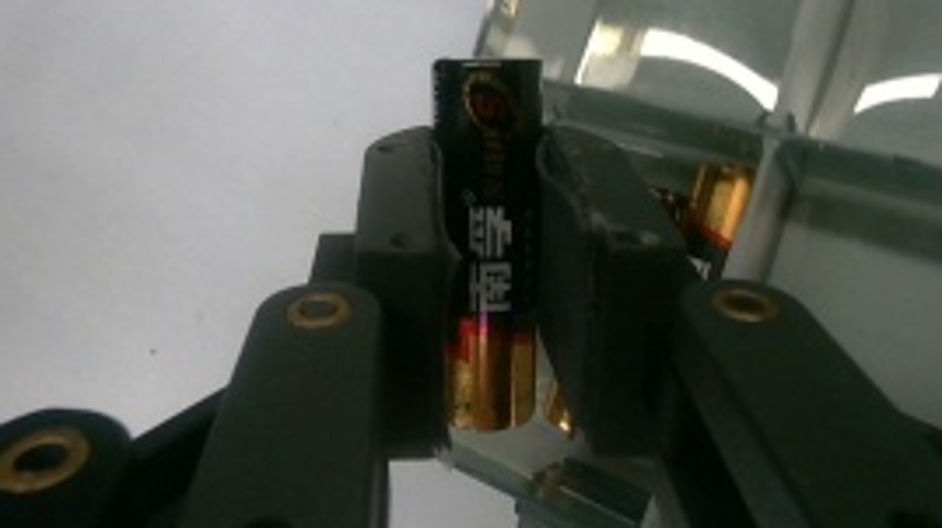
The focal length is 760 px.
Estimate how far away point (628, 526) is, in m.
0.122
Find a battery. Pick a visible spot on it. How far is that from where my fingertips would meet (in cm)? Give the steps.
Where the fingertips would meet: pixel (489, 253), depth ≈ 11.2 cm
Battery: pixel (488, 113), depth ≈ 10.7 cm
Ahead = object depth − fingertip depth = 10.7 − 11.2 = -0.5 cm
Right of the fingertips ≈ -0.1 cm
Down from the fingertips ≈ -2.0 cm
Total distance = √(ahead² + right² + down²) = √((-0.5)² + (-0.1)² + (-2.0)²) = 2.1 cm
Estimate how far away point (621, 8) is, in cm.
15.8
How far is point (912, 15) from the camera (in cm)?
13.5
